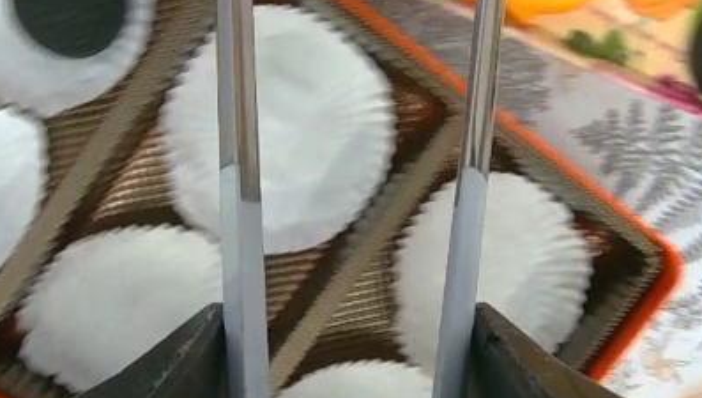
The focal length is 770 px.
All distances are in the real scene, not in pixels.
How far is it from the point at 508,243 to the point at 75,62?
0.199 metres

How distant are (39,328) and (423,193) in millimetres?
167

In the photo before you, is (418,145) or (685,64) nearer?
(418,145)

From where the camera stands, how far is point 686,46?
1.126 feet

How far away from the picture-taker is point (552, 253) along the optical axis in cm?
33.8

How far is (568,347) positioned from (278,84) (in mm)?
167

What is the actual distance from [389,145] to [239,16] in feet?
0.592

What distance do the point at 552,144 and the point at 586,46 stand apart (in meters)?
0.045

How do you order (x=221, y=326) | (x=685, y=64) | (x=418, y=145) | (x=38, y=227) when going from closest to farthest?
(x=221, y=326), (x=38, y=227), (x=418, y=145), (x=685, y=64)

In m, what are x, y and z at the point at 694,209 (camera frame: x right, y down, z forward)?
(0.161, 0.005, 0.357)

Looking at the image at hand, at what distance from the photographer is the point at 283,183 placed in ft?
1.082

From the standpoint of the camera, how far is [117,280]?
32.3 cm

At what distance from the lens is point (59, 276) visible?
311 millimetres

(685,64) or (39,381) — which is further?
(685,64)

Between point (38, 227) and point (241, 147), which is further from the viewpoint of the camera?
point (38, 227)

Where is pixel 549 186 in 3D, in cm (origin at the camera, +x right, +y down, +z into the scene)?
(8.4, -0.5, 32.5)

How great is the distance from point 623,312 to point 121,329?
213mm

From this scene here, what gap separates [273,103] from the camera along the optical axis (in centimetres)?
32.6

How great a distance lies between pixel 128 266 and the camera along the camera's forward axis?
321 millimetres

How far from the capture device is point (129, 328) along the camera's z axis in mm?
331

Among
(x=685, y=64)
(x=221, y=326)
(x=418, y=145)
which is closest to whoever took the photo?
(x=221, y=326)

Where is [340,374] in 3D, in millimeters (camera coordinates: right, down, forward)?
(-5, 76, 330)

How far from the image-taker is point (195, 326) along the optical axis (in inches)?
4.94
